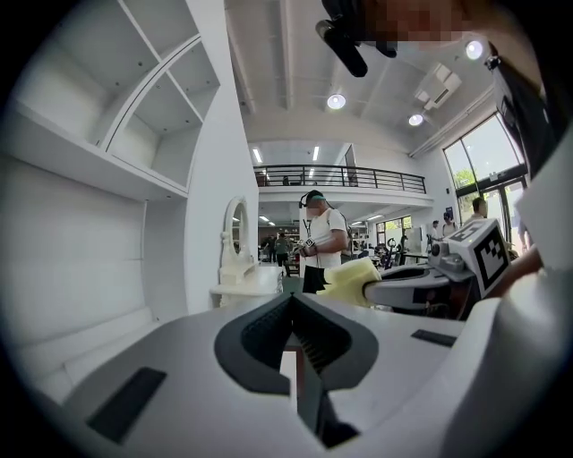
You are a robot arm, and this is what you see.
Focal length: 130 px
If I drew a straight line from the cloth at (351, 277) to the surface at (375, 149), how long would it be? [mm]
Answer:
The distance is about 6183 mm.
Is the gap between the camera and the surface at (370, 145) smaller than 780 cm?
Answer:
Yes
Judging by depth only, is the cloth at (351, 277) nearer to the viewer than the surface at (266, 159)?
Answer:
Yes
